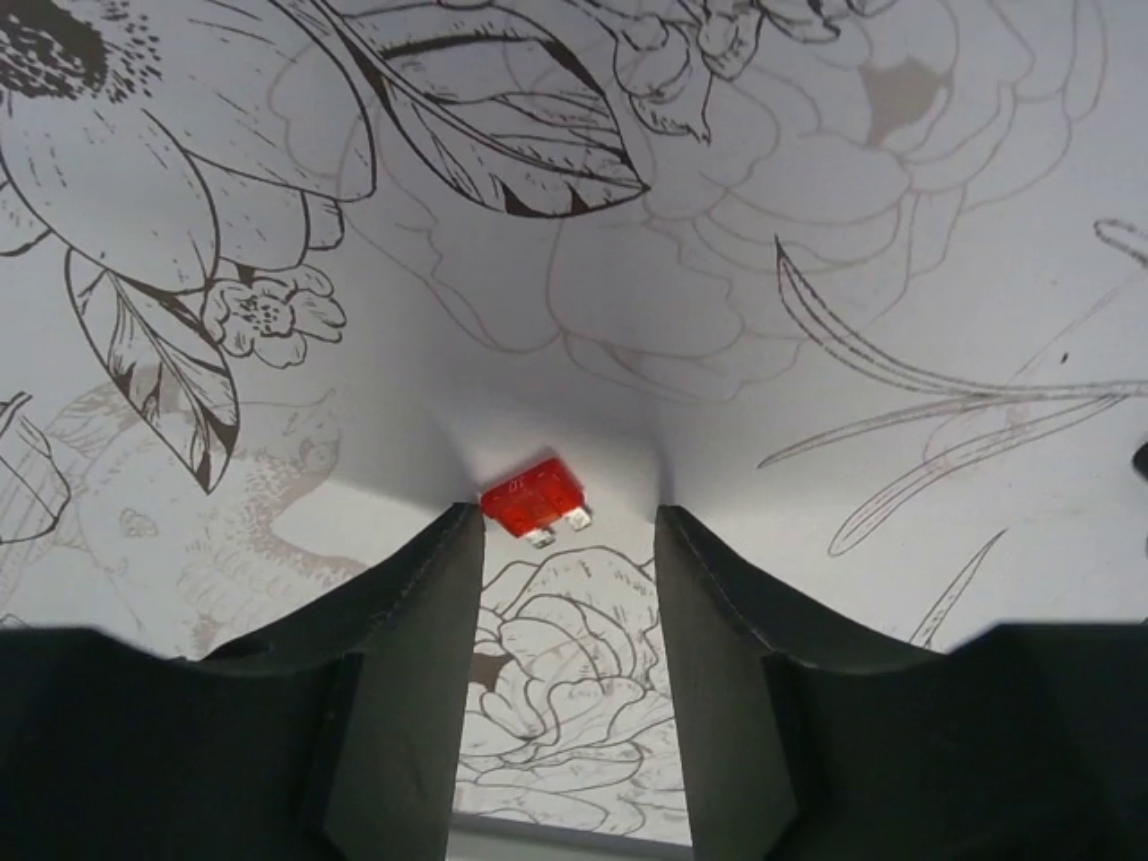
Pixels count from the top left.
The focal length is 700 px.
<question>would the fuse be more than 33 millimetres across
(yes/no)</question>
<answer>No.</answer>
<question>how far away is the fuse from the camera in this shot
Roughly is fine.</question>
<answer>Approx. 147 millimetres.</answer>
